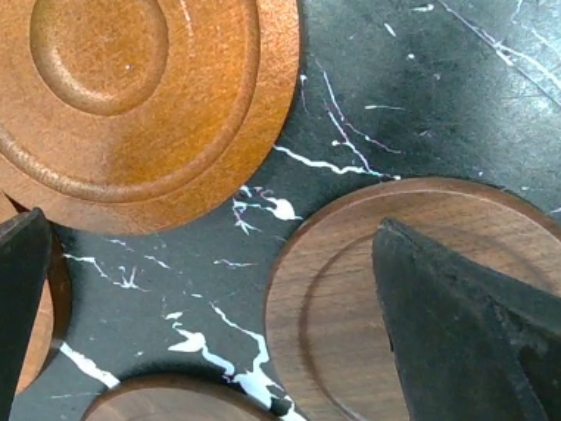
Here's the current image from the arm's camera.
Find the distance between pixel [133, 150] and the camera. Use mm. 156 mm
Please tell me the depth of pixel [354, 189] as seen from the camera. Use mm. 160 mm
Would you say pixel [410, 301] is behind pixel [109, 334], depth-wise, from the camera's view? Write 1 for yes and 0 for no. 0
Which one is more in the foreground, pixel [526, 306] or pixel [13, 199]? pixel [526, 306]
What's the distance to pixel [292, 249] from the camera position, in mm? 162 mm
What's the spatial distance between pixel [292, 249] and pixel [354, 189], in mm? 24 mm
